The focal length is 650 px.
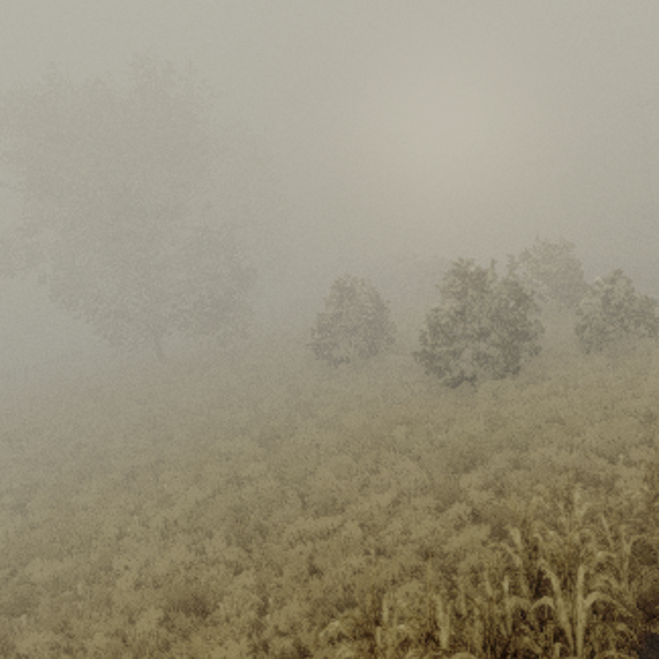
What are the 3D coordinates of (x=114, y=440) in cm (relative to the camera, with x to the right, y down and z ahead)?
(-673, 354, 2157)

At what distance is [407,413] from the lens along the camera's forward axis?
17137 millimetres

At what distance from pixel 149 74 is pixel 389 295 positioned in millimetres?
26139

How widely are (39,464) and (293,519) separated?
12742 millimetres

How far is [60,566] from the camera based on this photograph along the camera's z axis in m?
12.1

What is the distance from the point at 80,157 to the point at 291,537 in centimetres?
3238

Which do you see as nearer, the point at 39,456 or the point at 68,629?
the point at 68,629

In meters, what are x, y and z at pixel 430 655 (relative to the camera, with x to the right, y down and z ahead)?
(0.85, 2.69, 5.34)

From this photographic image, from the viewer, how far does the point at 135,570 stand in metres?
11.2

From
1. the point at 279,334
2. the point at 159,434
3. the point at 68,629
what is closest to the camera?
the point at 68,629

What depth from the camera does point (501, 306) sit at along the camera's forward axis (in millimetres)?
18542

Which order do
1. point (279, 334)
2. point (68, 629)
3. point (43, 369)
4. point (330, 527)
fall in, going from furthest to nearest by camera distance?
point (43, 369)
point (279, 334)
point (330, 527)
point (68, 629)

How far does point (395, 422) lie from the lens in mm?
17217

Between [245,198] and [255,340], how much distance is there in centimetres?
2046

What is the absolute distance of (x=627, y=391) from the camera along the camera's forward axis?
1505cm

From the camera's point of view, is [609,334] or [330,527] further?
[609,334]

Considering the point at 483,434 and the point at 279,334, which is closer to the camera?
the point at 483,434

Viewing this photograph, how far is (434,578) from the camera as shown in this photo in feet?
29.3

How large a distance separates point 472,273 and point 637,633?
12102mm

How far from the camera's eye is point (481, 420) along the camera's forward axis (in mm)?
15644

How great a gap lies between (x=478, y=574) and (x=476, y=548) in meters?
0.86
